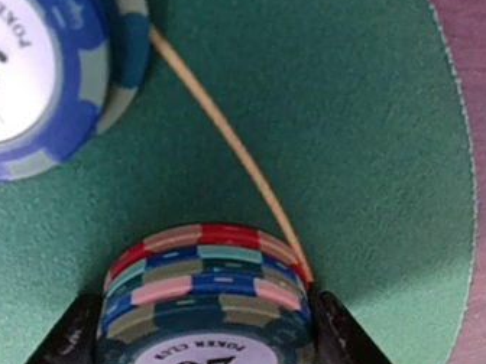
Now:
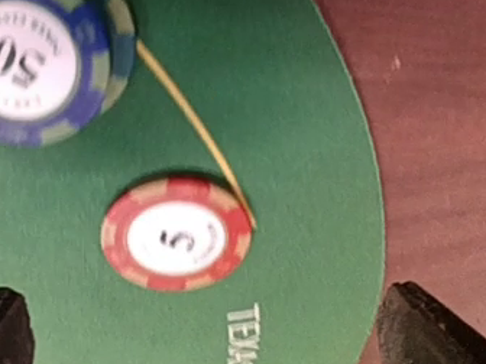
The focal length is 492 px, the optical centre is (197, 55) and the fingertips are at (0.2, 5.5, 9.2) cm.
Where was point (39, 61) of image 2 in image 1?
out of view
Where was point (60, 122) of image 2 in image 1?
[33, 151]
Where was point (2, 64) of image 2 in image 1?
out of view
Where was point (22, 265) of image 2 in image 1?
[2, 324]
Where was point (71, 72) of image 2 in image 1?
[48, 77]
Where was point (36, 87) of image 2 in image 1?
out of view
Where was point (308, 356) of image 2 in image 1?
out of view
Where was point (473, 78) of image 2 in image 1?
out of view
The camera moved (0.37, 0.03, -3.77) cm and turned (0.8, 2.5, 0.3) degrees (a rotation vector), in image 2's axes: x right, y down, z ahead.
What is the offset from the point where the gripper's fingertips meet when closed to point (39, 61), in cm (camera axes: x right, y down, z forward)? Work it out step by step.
Same point in image 1: out of view, so can't triangulate
Estimated depth: about 9.7 cm
Right of the camera = (x - centre x) * depth / focal length = (39 - 197) * 9.7 / 492 = -3.1 cm
Down from the camera = (y - centre y) * depth / focal length = (61 - 55) * 9.7 / 492 = 0.1 cm
Offset = (right, down, depth) - fingertips = (-3.1, 0.1, 9.7) - (0.2, 5.5, 9.2) = (-3.3, -5.4, 0.5) cm
Between the fingers? no
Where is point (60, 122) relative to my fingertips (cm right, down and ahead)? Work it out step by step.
Same point in image 1: (33, 151)
Lens distortion: large, but it mostly cancels out here
With the camera's turn undone = (33, 151) rotated by (-0.8, -2.5, -0.3) degrees = (9, 161)
Shift in x = 9 - 60 = -51 px
Pixels from centre = 9 - 197 = -188 px
Depth = (focal length * move right - pixels from centre * move ahead) / shift = (492 * 0.37 - (-188) * (-3.77)) / (-51) = (182.04 - 708.76) / (-51) = -526.72 / (-51) = 10.3 cm
Right of the camera = (x - centre x) * depth / focal length = (60 - 197) * 10.3 / 492 = -2.9 cm
Down from the camera = (y - centre y) * depth / focal length = (122 - 55) * 10.3 / 492 = 1.4 cm
Offset = (right, down, depth) - fingertips = (-2.9, 1.4, 10.3) - (0.2, 5.5, 9.2) = (-3.1, -4.1, 1.1) cm
Between the fingers? no
